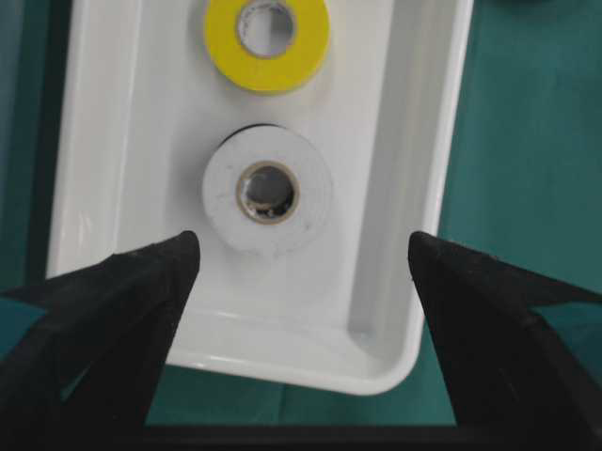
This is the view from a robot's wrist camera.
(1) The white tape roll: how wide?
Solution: 2.9 in
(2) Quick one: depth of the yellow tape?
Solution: 14.0 in
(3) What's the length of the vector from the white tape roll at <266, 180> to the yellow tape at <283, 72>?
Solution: 2.6 in
